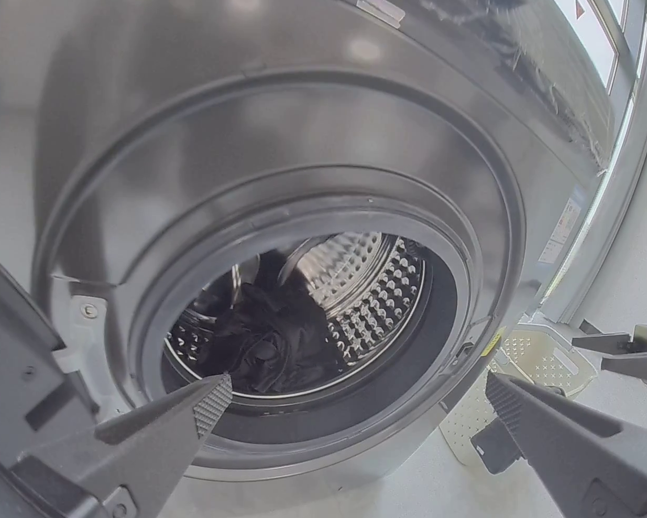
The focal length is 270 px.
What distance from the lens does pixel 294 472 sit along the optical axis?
33.5cm

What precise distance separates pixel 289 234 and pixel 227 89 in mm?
80

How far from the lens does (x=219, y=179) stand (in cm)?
13.0

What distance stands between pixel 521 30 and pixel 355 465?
0.581 meters

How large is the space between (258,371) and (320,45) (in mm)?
379

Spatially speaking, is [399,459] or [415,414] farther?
[399,459]

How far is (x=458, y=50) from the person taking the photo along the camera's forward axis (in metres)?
0.114

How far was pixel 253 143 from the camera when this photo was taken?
12.5 centimetres

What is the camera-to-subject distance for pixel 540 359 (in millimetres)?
716

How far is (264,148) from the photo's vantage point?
129mm

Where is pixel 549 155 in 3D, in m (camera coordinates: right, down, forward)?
(0.198, -0.090, 0.181)

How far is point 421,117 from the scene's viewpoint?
0.140m

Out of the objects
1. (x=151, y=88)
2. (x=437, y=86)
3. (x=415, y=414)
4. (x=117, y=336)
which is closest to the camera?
(x=151, y=88)

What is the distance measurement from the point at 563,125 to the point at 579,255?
2.043 meters

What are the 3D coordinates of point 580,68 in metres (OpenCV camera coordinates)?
(0.228, -0.171, 0.144)

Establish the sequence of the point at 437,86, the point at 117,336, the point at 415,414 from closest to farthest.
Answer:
the point at 437,86, the point at 117,336, the point at 415,414

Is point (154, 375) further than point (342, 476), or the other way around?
point (342, 476)

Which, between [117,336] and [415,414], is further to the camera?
[415,414]

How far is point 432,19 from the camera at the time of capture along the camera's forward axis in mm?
101

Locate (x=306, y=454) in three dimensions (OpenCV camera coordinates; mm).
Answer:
(-28, 260, 322)

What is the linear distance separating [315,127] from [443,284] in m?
0.200

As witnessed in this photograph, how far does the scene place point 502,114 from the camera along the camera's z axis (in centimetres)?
14.5

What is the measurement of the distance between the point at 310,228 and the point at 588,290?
2.476 m
